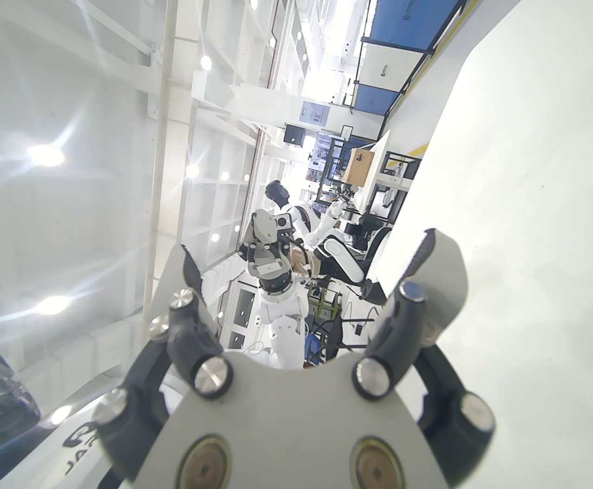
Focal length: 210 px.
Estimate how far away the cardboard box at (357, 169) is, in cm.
165.2
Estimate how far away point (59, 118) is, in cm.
229.7
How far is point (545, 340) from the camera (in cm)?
17.0
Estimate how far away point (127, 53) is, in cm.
281.5
